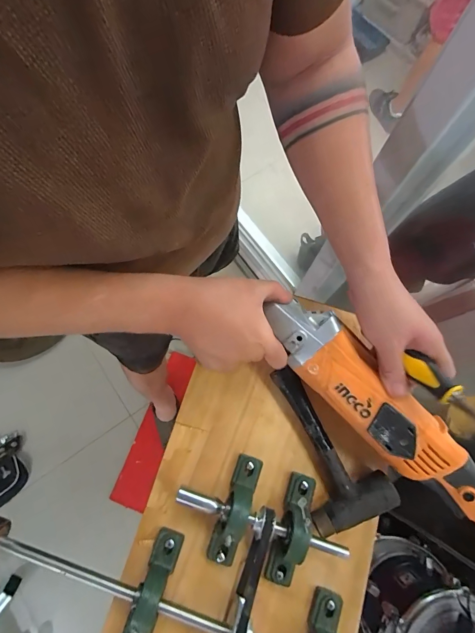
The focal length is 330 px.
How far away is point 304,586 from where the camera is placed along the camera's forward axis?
39.8 centimetres

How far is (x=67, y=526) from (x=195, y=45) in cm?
138.3

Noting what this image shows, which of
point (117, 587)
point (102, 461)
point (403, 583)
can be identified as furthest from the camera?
point (102, 461)

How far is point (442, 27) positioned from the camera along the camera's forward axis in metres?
1.23

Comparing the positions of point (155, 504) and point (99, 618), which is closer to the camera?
point (155, 504)

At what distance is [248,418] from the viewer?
44.6 centimetres

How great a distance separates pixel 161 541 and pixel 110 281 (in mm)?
316

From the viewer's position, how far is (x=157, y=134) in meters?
0.25

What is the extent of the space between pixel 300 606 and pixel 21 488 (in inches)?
45.75

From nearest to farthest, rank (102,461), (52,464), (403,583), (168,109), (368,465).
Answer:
(168,109)
(368,465)
(403,583)
(52,464)
(102,461)

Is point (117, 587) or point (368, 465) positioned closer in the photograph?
point (117, 587)

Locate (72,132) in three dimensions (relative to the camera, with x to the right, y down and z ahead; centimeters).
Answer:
(-10.4, -11.6, 20.6)

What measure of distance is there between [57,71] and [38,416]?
4.580 ft

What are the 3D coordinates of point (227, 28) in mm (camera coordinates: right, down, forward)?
(-6, -187, 212)

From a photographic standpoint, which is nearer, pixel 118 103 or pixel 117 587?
pixel 118 103

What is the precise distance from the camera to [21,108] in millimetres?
179

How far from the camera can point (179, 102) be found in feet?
0.78

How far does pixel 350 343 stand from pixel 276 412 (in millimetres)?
143

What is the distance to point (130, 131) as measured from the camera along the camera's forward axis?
0.23m

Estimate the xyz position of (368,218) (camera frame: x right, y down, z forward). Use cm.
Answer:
(14.3, -10.8, 35.7)

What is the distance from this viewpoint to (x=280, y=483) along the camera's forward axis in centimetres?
42.3

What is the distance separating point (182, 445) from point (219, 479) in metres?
0.06

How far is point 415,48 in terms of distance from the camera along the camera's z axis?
1.68m
